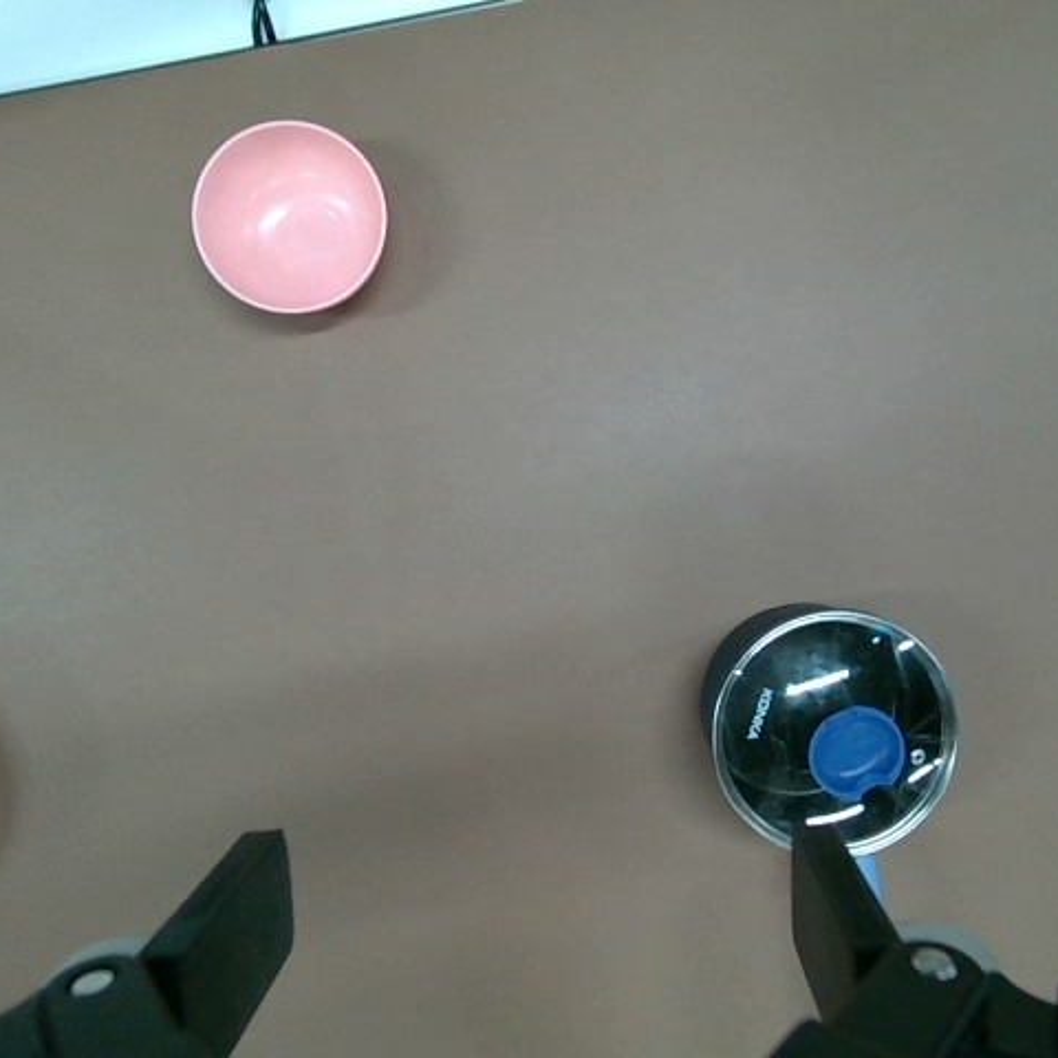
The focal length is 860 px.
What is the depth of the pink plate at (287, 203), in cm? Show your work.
Physical size ≈ 13.6 cm
Edge pixels: (192, 217), (386, 217)
Apparent size = 386 - 192 = 194 px
Distance from the camera = focal length · physical size / apparent size = 860 · 13.6 / 194 = 60.3 cm
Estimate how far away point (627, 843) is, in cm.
67.1
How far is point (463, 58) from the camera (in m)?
0.646
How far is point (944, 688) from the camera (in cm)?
58.5
